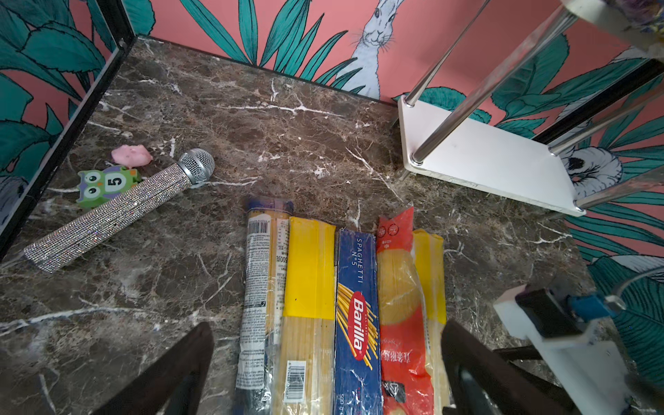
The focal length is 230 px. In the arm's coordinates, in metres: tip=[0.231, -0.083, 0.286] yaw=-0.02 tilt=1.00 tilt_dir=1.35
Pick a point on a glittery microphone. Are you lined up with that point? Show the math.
Glittery microphone: pixel (67, 242)
Spot straight below the gripper: (266, 337)
Gap right in the picture ≈ -0.244 m
Gap up in the picture ≈ 0.094 m
Picture right, in the arm's axes = (cos(yaw), sin(yaw)) = (cos(-0.02), sin(-0.02)) = (1.000, -0.020)
Picture up, in the arm's axes = (-sin(yaw), cos(yaw)) = (0.020, 1.000)
Move = gap right × picture right + gap up × picture up = -0.244 × (1.000, -0.020) + 0.094 × (0.020, 1.000) = (-0.242, 0.099) m
Target = tip + move = (0.231, -0.083) + (-0.242, 0.099) = (-0.011, 0.016) m
Length of the move = √((-0.242)² + 0.099²) = 0.261 m
Lined up (within 0.02 m)? 0.261 ≥ 0.02, so no
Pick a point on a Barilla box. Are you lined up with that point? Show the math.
Barilla box: pixel (358, 395)
Spot straight below the gripper: (266, 337)
Gap right in the picture ≈ 0.121 m
Gap up in the picture ≈ -0.062 m
Picture right, in the arm's axes = (cos(yaw), sin(yaw)) = (cos(-0.02), sin(-0.02)) = (1.000, -0.020)
Picture up, in the arm's axes = (-sin(yaw), cos(yaw)) = (0.020, 1.000)
Move = gap right × picture right + gap up × picture up = 0.121 × (1.000, -0.020) + (-0.062) × (0.020, 1.000) = (0.120, -0.064) m
Target = tip + move = (0.231, -0.083) + (0.120, -0.064) = (0.351, -0.147) m
Length of the move = √(0.120² + (-0.064)²) = 0.136 m
Lined up (within 0.02 m)? 0.136 ≥ 0.02, so no
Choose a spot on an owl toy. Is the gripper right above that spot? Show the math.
Owl toy: pixel (102, 185)
Spot straight below the gripper: (266, 337)
Gap right in the picture ≈ -0.249 m
Gap up in the picture ≈ 0.180 m
Picture right, in the arm's axes = (cos(yaw), sin(yaw)) = (cos(-0.02), sin(-0.02)) = (1.000, -0.020)
Picture up, in the arm's axes = (-sin(yaw), cos(yaw)) = (0.020, 1.000)
Move = gap right × picture right + gap up × picture up = -0.249 × (1.000, -0.020) + 0.180 × (0.020, 1.000) = (-0.245, 0.185) m
Target = tip + move = (0.231, -0.083) + (-0.245, 0.185) = (-0.014, 0.102) m
Length of the move = √((-0.245)² + 0.185²) = 0.307 m
Lined up (within 0.02 m)? 0.307 ≥ 0.02, so no
